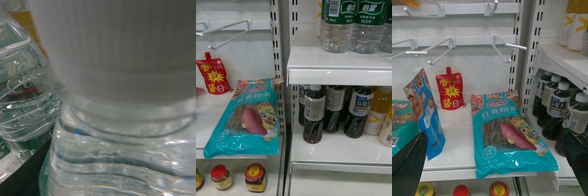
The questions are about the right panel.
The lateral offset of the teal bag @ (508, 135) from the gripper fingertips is 8 cm right.
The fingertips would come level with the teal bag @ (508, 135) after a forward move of 28 cm.
